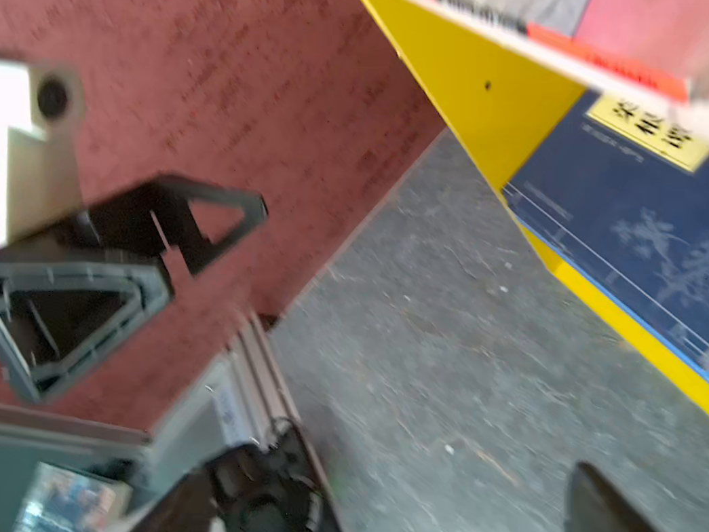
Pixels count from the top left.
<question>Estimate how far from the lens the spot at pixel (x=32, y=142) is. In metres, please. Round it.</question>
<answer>0.24 m</answer>
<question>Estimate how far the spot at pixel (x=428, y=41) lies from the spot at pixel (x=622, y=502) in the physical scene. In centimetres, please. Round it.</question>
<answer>26 cm</answer>
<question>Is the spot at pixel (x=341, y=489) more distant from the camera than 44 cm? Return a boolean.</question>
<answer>true</answer>
